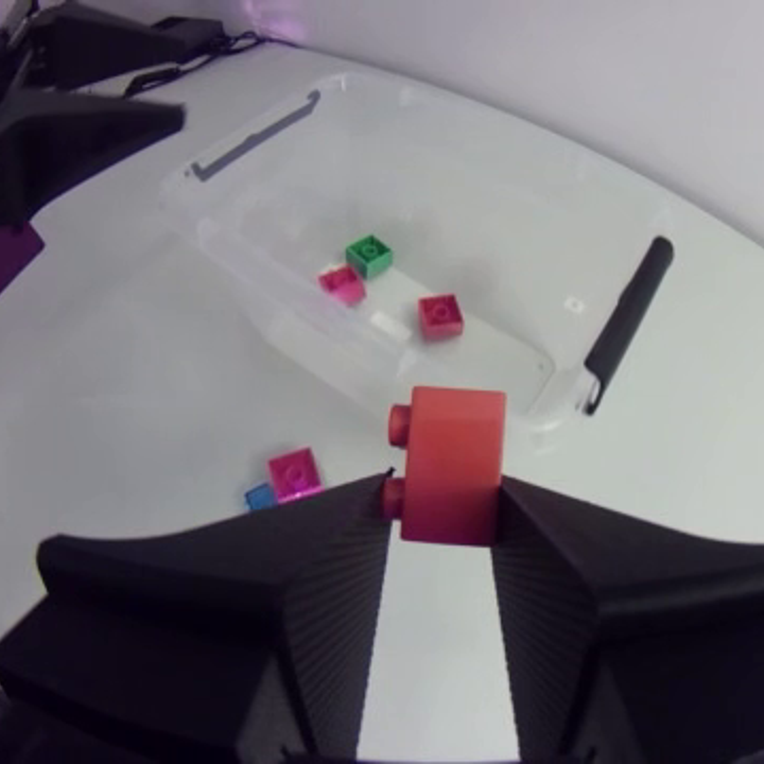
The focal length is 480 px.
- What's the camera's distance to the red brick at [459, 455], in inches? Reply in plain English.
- The range from the camera to the red brick at [459, 455] is 4 in.
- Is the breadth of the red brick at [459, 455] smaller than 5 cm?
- Yep
